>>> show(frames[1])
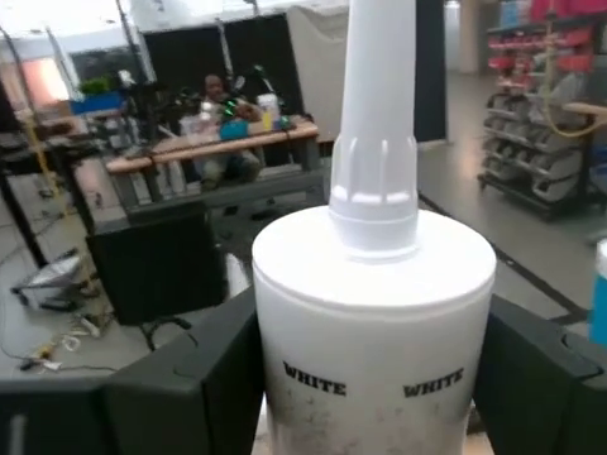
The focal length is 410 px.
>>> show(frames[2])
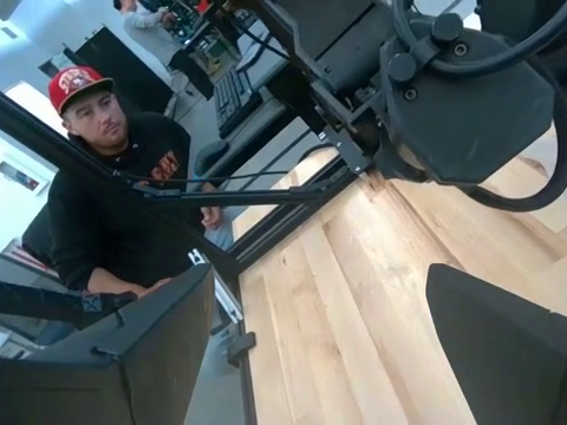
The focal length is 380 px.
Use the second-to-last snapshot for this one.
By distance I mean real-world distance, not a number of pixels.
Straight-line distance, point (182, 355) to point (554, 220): 308 centimeters.
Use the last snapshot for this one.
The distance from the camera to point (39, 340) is 271 centimeters.
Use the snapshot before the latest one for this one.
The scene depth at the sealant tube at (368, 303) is 7 centimeters.
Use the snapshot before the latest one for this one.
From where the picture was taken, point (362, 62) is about 7 centimeters away.
